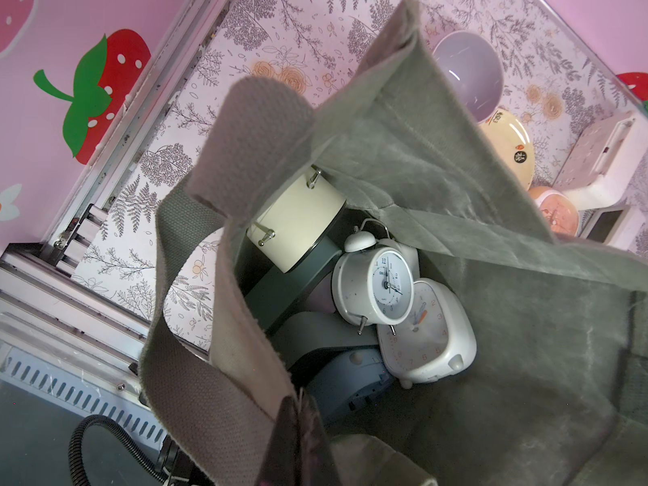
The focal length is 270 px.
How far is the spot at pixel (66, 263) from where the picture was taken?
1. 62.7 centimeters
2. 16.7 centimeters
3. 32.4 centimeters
3

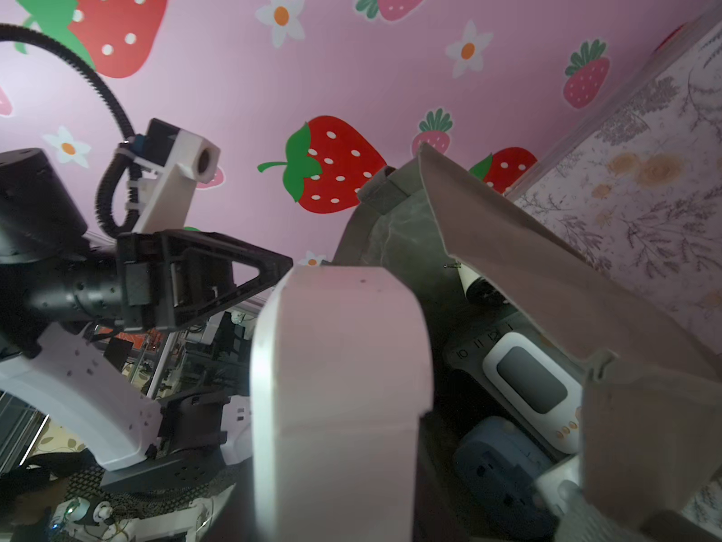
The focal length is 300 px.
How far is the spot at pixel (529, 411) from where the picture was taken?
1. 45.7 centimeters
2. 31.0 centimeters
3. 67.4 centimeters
2

